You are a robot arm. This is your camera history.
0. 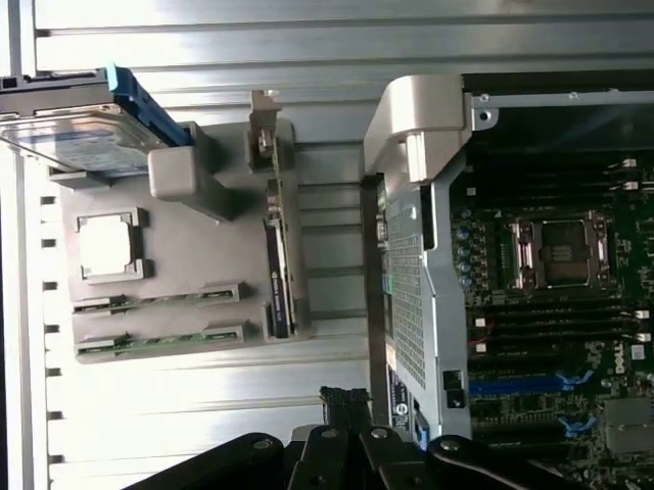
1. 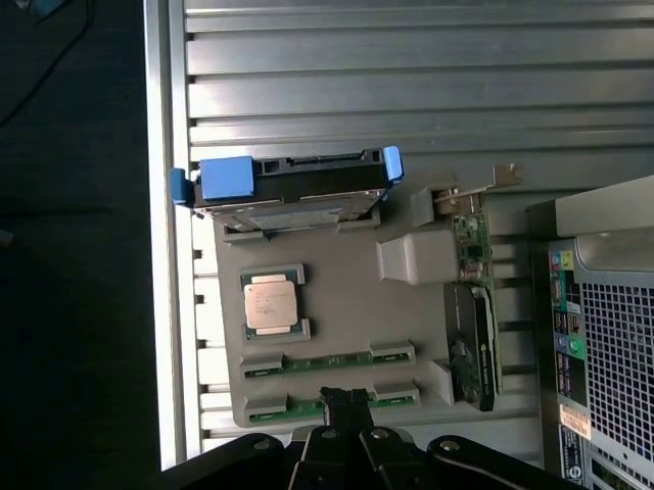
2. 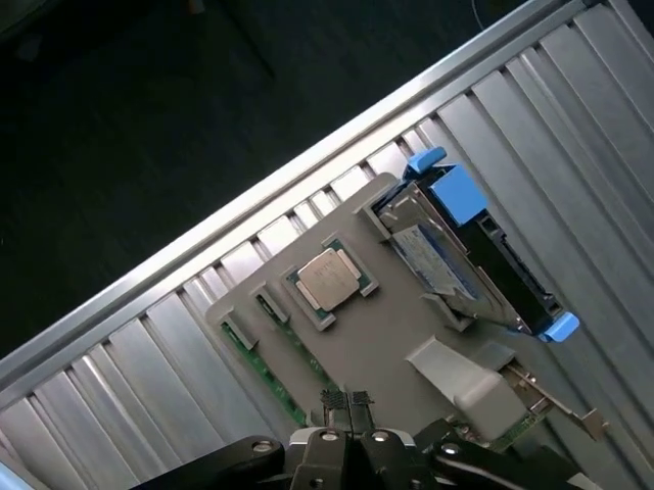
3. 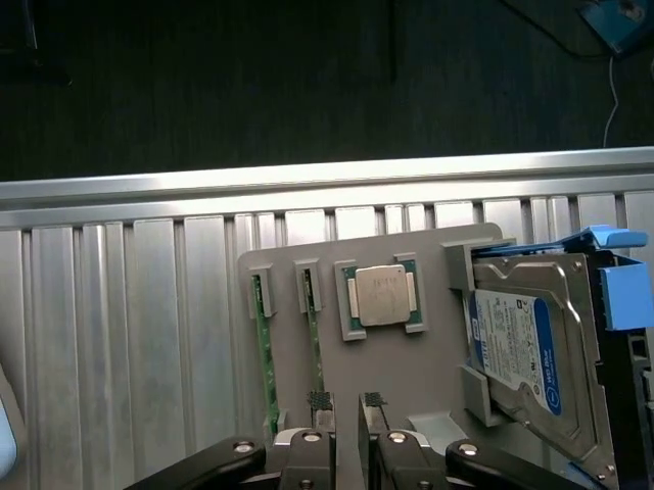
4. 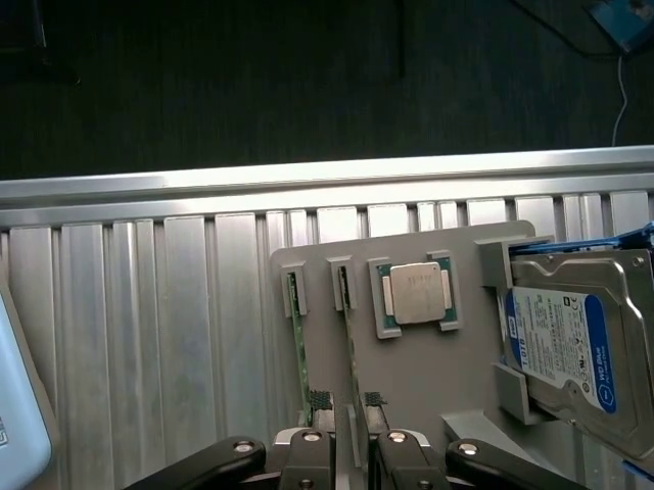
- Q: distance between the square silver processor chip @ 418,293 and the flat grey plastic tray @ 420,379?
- ~67 millimetres
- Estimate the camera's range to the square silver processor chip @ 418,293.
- The depth is 292 millimetres.
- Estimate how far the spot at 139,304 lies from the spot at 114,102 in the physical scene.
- Just about 1075 millimetres.
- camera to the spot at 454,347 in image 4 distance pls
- It's 305 millimetres away.
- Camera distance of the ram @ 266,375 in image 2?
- Close to 327 millimetres.
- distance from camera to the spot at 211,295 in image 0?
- The depth is 347 millimetres.
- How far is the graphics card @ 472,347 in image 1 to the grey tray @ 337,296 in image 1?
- It's about 117 millimetres.
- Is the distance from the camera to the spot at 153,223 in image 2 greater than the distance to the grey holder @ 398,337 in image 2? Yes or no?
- yes
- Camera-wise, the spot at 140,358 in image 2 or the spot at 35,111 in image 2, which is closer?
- I'd say the spot at 140,358 in image 2.
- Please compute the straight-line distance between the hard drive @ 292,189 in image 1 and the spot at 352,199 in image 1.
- It comes to 36 millimetres.
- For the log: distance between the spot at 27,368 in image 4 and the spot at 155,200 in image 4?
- Just about 145 millimetres.
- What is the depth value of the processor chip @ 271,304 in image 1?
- Its depth is about 334 millimetres.
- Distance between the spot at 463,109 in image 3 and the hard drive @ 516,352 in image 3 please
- Best guess: 1126 millimetres.
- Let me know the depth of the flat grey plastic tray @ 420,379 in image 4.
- Roughly 303 millimetres from the viewpoint.
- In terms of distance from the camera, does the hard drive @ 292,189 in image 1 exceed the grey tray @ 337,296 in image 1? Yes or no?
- no
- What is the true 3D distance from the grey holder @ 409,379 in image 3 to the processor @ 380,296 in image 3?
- Somewhere around 70 millimetres.
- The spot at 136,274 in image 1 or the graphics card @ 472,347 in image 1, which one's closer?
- The graphics card @ 472,347 in image 1 is closer to the camera.
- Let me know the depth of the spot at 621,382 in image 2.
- Roughly 365 millimetres from the viewpoint.
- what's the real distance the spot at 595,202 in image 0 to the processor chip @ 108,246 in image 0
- Somewhere around 442 millimetres.
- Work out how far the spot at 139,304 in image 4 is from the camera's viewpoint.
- I'd say 309 millimetres.
